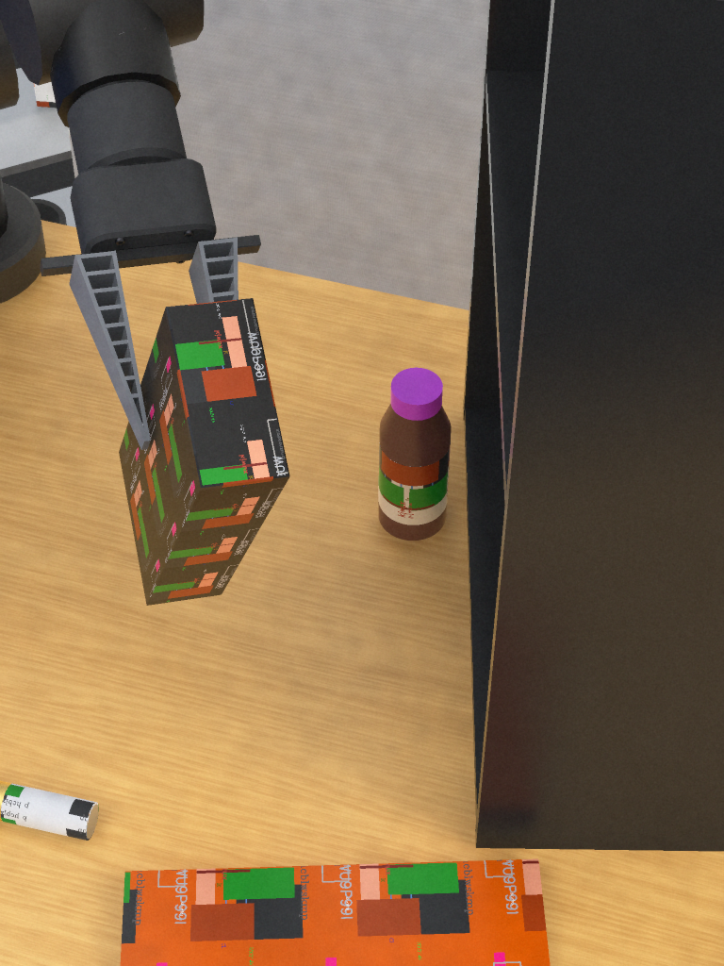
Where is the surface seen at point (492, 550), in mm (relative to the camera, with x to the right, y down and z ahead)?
(79, 41, 1174)

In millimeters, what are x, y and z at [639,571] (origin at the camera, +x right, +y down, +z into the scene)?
(124, 39, 870)

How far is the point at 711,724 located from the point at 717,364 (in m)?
0.25

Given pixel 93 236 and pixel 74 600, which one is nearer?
pixel 93 236

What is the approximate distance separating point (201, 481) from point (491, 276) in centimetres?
39.4

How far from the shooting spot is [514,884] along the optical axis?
101.9 cm

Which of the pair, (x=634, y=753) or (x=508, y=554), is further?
(x=634, y=753)

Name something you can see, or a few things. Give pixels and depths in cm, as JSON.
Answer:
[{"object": "bottle", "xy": [414, 457], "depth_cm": 113.5}]

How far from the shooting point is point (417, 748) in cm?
109.4

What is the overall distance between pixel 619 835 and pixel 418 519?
240 mm

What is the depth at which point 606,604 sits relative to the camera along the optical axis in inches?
34.96

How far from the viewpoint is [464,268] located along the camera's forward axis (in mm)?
1743

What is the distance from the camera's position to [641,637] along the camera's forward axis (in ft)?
2.97

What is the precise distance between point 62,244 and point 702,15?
793 mm

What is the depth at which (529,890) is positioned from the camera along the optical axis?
1017mm

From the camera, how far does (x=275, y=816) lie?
3.491 ft

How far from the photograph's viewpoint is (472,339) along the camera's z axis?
3.951 feet

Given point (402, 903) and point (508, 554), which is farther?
point (402, 903)
